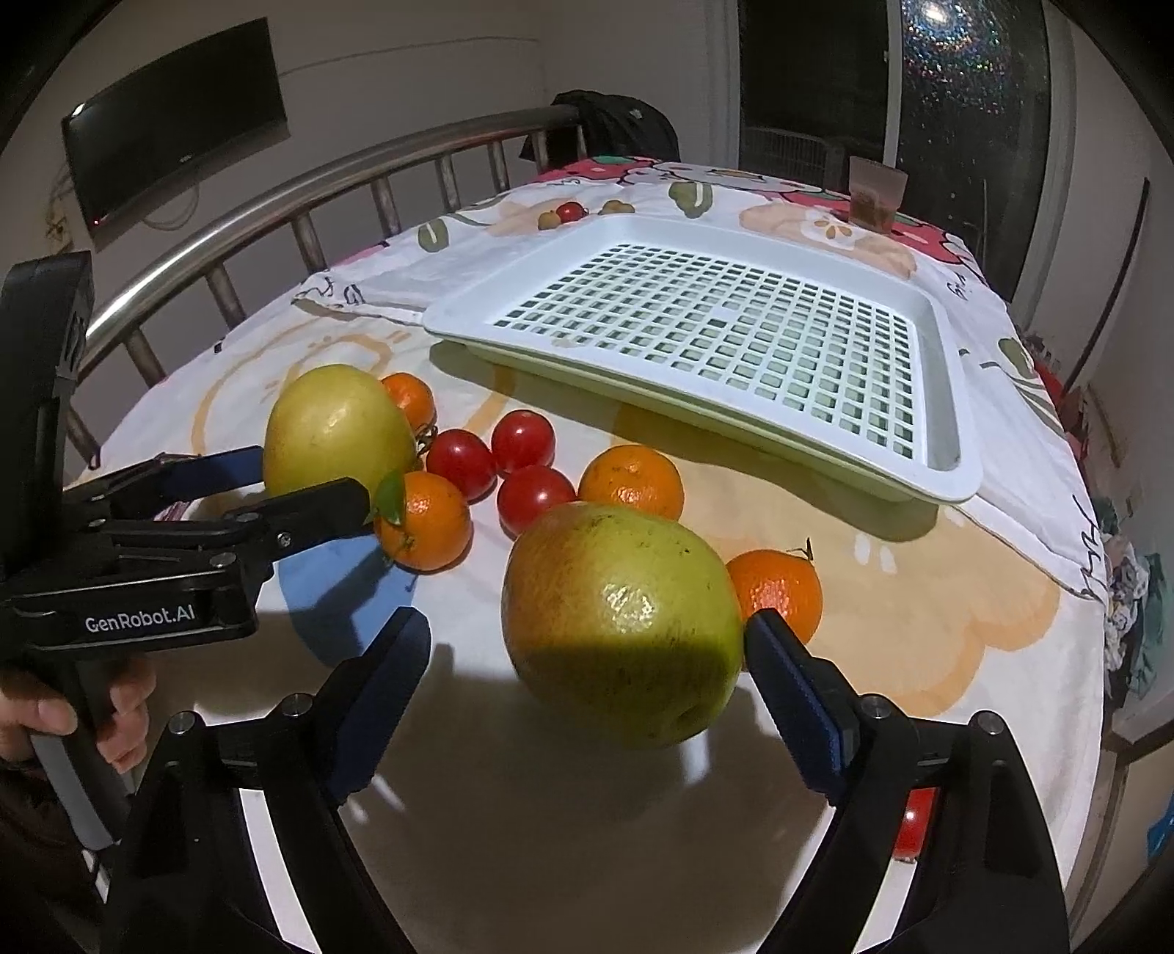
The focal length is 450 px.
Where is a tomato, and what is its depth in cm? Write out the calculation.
Pixel: (536, 488)
Opposite edges: (499, 513), (562, 474)
Size in pixels = sqrt((562 - 499)^2 + (513 - 474)^2) = 74 px
True size: about 2.9 cm
Distance = focal length * true size / size in pixels = 450 * 2.9 / 74 = 17.6 cm
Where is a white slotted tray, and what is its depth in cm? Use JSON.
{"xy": [813, 356], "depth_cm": 23.5}
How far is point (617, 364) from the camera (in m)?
0.190
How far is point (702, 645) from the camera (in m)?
0.095
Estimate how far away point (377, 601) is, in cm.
16.6
